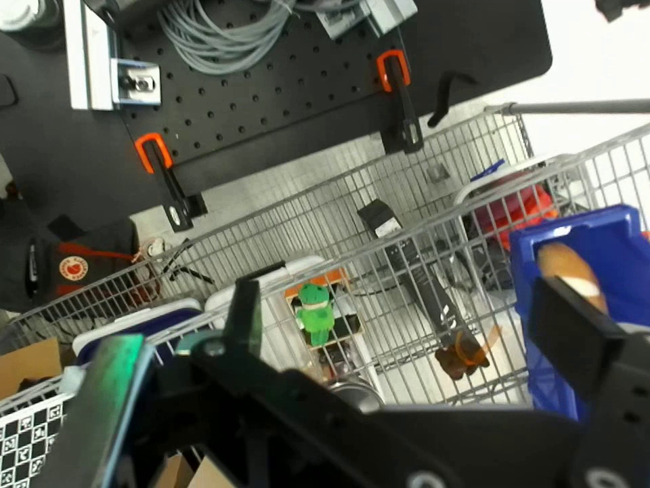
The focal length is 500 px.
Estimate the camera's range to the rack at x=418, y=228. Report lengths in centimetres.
It's 64.5 cm away.

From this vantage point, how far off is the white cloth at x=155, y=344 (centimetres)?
I can't tell, because I don't see any white cloth.

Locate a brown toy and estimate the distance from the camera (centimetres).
x=460, y=356, 62.3 cm

